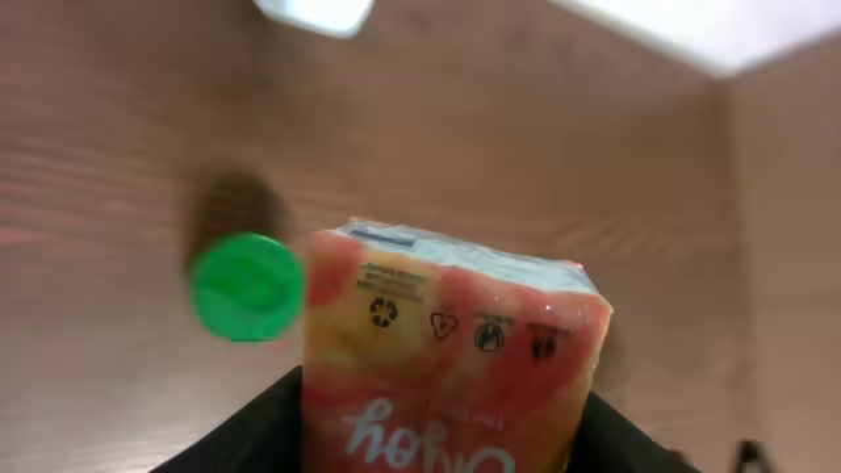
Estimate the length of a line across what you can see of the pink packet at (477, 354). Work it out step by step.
True size ≈ 5.0 cm
Opposite edges: (305, 344), (596, 362)
Size in pixels = √((596 - 305)² + (362 - 344)²) = 292 px
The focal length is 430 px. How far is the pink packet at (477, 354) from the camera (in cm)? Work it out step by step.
Depth = focal length · true size / size in pixels = 430 · 5.0 / 292 = 7.4 cm
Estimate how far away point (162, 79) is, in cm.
31.2
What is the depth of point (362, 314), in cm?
7.3
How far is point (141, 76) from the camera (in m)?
0.305
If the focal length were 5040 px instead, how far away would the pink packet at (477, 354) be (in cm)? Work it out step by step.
Depth = focal length · true size / size in pixels = 5040 · 5.0 / 292 = 86.3 cm
